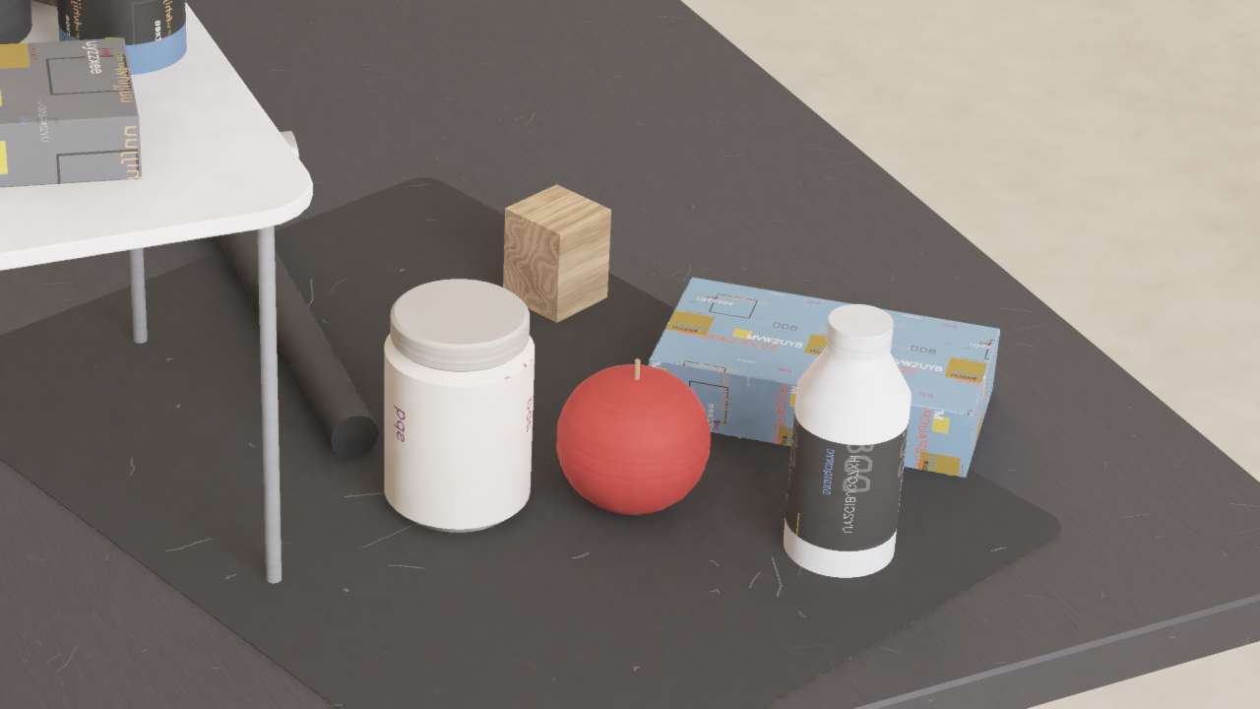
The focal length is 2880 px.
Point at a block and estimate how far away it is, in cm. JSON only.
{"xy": [557, 252], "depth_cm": 153.8}
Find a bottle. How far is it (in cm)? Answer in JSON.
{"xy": [848, 449], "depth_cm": 132.9}
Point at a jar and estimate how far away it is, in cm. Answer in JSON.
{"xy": [458, 405], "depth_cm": 134.0}
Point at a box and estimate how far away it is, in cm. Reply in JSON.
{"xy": [783, 336], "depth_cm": 148.3}
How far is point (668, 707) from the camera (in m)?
1.274
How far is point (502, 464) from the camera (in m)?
1.366
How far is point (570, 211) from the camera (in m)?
1.554
